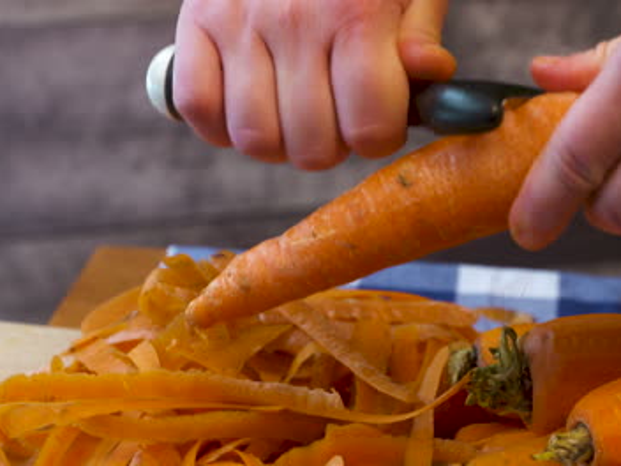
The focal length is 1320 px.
Q: What is the true 3D distance from the whole carrot near (392, 214) to the vegetable peeler near (422, 99)?
(A) 115 millimetres
(B) 58 millimetres
(C) 29 millimetres
A: B
Q: Along the viewing direction, how far away is the whole carrot near (392, 214)?
(A) 1029 millimetres
(B) 547 millimetres
(C) 1935 millimetres
A: B
Q: How far from the spot at (380, 87) is the spot at (583, 135)?
(A) 91 millimetres
(B) 44 millimetres
A: A
